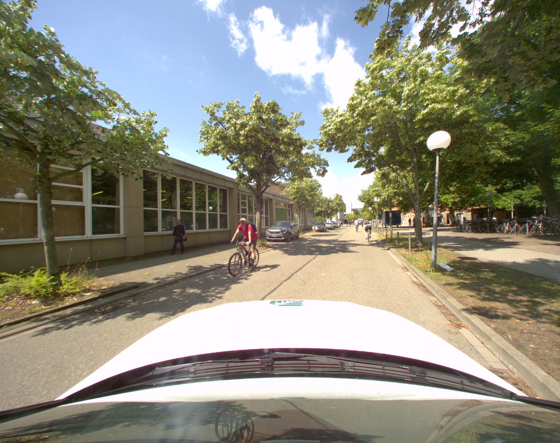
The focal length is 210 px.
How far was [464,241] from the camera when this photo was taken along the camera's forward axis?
39.2 ft

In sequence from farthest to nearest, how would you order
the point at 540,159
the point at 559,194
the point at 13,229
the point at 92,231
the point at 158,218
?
the point at 559,194, the point at 540,159, the point at 158,218, the point at 92,231, the point at 13,229

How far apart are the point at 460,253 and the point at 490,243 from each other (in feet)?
14.1

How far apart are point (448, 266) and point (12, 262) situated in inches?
496

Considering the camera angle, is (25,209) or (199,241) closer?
(25,209)

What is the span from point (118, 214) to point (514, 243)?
732 inches

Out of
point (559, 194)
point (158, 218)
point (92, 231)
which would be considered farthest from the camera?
point (559, 194)

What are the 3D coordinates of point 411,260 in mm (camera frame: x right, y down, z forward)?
(4346, 1364, 7153)

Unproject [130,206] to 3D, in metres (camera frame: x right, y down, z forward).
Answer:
(-6.42, -0.59, 8.78)

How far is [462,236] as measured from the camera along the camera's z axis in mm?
14781

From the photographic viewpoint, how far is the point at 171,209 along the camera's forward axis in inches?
513

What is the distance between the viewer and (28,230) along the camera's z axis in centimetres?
646

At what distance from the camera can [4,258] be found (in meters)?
5.83

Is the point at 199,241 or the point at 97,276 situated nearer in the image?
the point at 97,276

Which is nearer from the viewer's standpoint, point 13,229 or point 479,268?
point 479,268

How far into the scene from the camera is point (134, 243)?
887 centimetres

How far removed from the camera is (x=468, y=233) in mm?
16615

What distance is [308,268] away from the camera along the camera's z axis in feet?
22.6

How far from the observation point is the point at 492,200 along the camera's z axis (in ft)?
89.7

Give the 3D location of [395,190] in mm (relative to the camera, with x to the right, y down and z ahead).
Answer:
(8775, -2302, 16417)

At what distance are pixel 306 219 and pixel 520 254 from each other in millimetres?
33115

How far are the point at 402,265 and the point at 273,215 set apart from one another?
1698 cm

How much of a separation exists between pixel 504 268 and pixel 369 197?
3108 cm
